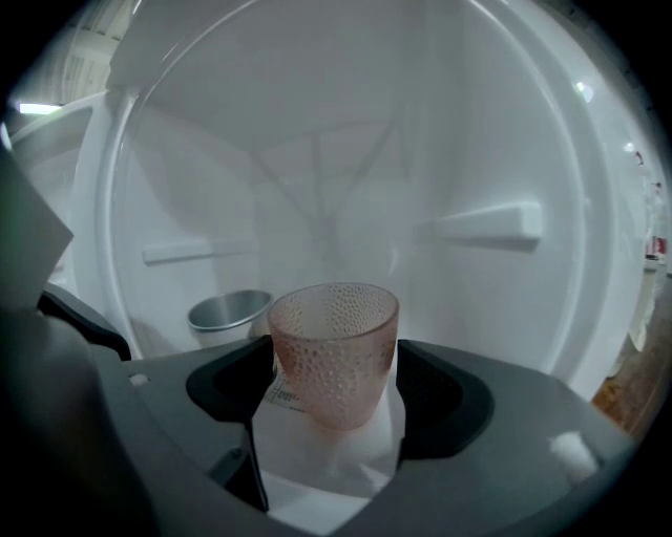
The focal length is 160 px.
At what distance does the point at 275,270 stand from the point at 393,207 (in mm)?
177

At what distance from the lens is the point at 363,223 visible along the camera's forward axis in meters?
0.183

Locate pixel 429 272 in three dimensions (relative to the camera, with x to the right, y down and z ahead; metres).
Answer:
(0.114, 0.010, 0.173)

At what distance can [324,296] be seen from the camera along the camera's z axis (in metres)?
0.108

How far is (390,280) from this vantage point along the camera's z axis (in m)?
0.188

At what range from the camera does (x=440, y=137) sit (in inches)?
5.47

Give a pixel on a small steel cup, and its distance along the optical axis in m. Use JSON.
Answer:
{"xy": [228, 313], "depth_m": 0.141}

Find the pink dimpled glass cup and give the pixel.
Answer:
(333,342)

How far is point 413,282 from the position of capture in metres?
0.181

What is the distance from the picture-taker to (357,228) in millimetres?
186

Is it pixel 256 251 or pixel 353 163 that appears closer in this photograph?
pixel 353 163

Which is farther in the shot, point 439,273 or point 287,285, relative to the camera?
point 287,285

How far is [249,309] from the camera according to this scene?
15.2 centimetres

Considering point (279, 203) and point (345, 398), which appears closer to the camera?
point (345, 398)

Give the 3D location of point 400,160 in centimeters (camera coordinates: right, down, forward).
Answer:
(7.6, -11.9, 15.8)

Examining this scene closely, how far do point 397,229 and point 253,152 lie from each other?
0.761ft

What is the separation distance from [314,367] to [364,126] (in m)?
0.238

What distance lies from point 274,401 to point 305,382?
97 millimetres

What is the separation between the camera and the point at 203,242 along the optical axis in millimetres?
145
